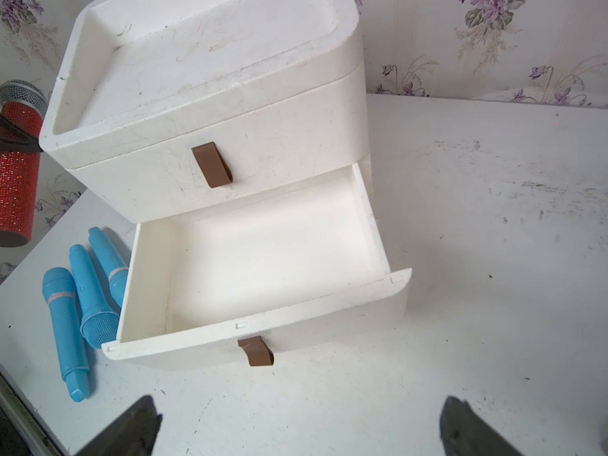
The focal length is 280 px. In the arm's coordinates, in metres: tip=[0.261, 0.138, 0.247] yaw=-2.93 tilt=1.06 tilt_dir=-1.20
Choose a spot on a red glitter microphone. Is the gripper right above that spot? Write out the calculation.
Red glitter microphone: at (14, 169)
Spot straight below the gripper: (357, 436)
Error right in the image ≈ -0.323 m
Error up in the image ≈ 0.223 m
Image right, in the arm's axes = (cos(yaw), sin(yaw)) = (cos(-2.93), sin(-2.93)) = (-0.978, -0.210)
Image up, in the arm's axes = (-sin(yaw), cos(yaw)) = (0.210, -0.978)
Move = error right * image right + error up * image up = -0.323 * (-0.978, -0.210) + 0.223 * (0.210, -0.978) = (0.363, -0.150) m
Goal = tip + move = (0.261, 0.138) + (0.363, -0.150) = (0.624, -0.012) m
Length of the move = sqrt(0.363^2 + (-0.150)^2) = 0.393 m
Lined up (within 0.02 m)? 0.393 >= 0.02, so no
